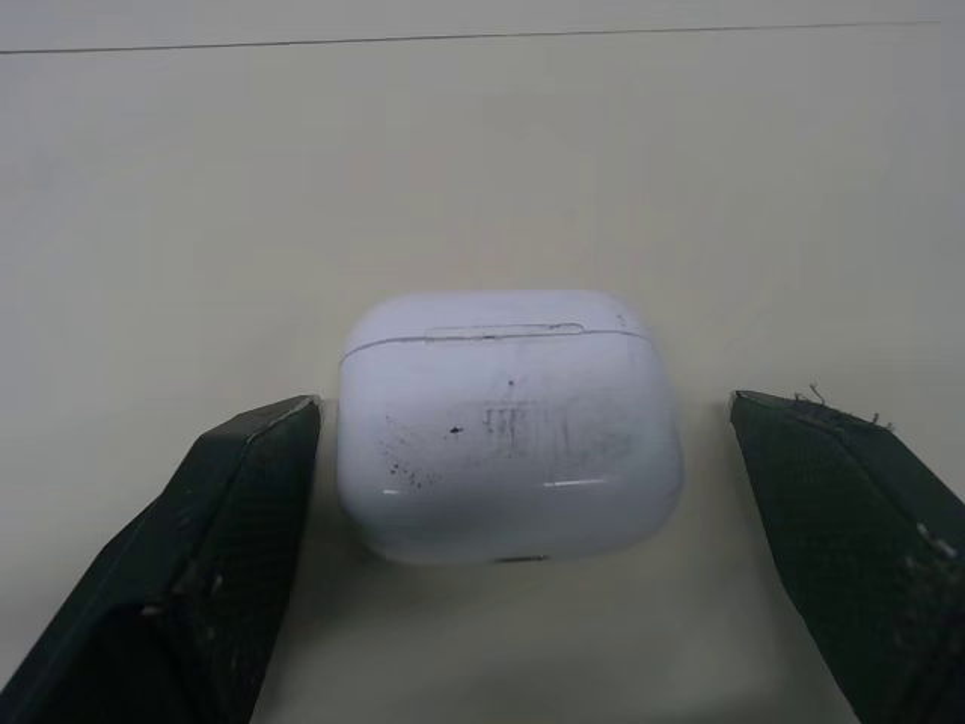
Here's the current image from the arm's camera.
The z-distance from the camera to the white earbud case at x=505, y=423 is 81 mm.
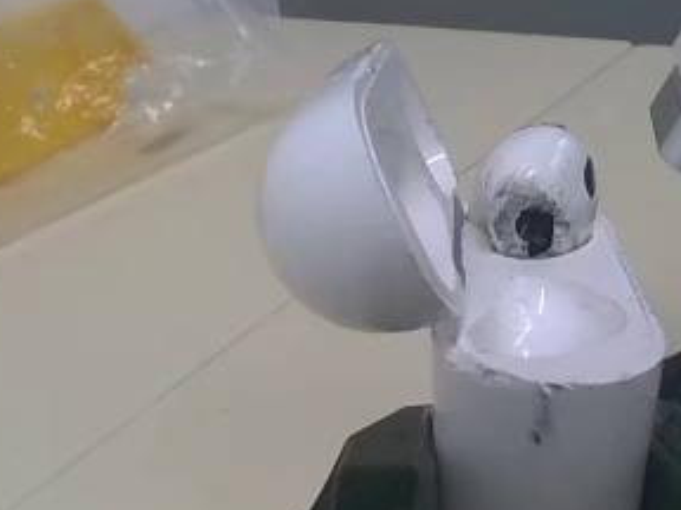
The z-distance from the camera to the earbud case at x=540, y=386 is 74 mm.
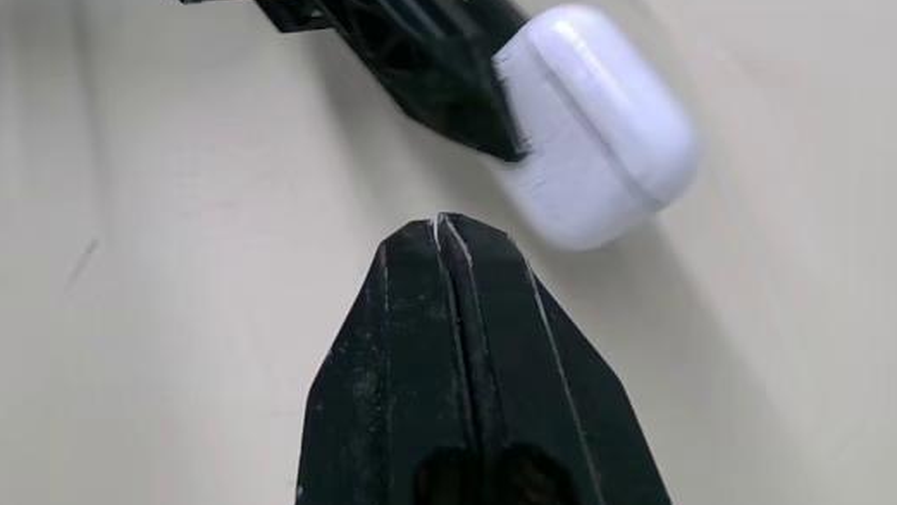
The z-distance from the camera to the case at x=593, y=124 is 137 mm.
